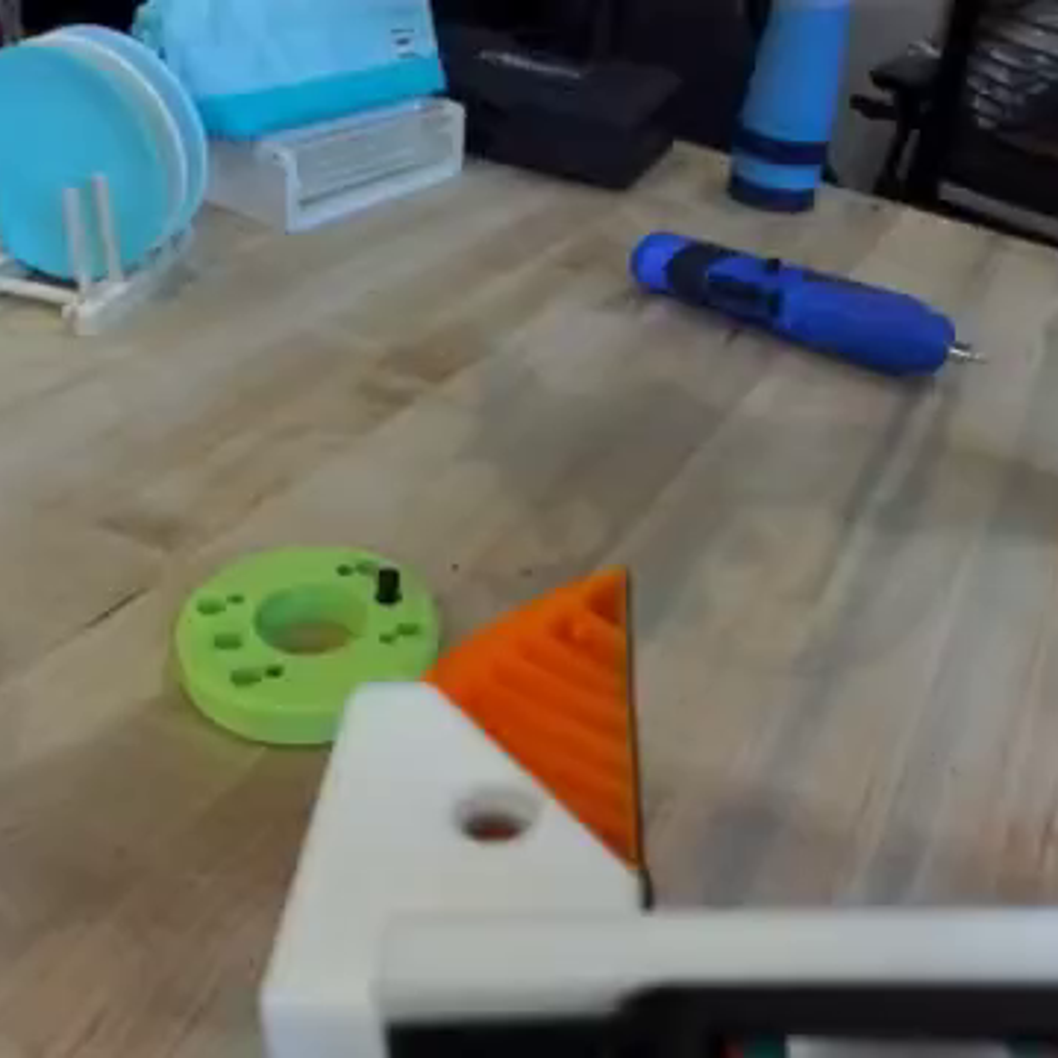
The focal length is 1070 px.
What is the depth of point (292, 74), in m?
0.69
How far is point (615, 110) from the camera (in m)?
0.85
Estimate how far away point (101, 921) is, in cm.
30.3
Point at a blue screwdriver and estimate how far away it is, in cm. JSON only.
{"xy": [856, 321], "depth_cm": 64.8}
